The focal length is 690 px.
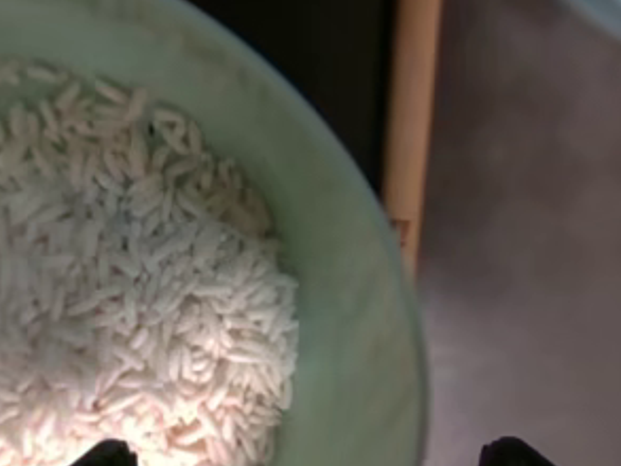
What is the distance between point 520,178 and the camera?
0.132 m

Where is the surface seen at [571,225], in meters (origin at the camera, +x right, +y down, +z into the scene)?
(0.051, -0.001, 0.136)

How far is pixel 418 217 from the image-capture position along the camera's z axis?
0.414 feet

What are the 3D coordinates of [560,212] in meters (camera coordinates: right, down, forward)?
(0.049, -0.004, 0.135)

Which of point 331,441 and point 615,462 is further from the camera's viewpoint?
point 615,462

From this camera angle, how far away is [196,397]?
0.122m

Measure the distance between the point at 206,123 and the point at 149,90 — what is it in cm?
1.0

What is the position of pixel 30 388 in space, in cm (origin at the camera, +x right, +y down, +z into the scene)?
(-4.9, 2.7, 11.9)

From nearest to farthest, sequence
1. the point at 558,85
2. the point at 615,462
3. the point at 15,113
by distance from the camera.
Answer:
the point at 15,113, the point at 558,85, the point at 615,462

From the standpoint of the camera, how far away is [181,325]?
0.119 m

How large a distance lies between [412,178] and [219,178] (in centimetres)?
3.4

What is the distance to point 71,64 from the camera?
10.6 cm

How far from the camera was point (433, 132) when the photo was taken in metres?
0.127

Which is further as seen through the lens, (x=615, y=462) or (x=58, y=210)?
(x=615, y=462)

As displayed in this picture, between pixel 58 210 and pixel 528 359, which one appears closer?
pixel 58 210

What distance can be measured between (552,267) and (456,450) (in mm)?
44

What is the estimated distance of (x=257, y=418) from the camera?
0.123 meters

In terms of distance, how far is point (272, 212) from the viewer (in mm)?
116

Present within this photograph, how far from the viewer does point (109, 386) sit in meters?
0.120

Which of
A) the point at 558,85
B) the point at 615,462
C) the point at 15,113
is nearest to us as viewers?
the point at 15,113

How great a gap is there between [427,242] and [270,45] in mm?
47

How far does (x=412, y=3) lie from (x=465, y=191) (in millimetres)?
36

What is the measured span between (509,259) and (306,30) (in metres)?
0.059
